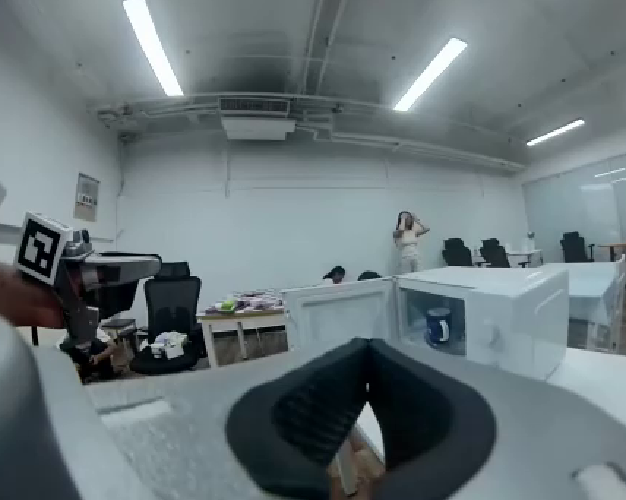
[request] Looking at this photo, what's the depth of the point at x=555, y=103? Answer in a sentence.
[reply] I'd estimate 7.2 feet.
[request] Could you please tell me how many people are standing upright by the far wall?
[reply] There is one person standing by the far wall.
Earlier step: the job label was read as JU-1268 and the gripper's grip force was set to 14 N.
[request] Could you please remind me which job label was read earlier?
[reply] JU-1268
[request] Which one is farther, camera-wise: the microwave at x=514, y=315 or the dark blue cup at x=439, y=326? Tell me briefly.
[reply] Farther: the dark blue cup
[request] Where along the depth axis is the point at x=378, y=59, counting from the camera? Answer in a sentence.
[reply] The depth is 7.8 feet.
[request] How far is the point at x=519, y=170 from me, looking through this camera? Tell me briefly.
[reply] 13.0 feet, roughly.
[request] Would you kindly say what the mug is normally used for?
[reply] Holding drinks.
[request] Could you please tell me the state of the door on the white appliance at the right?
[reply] It is open.
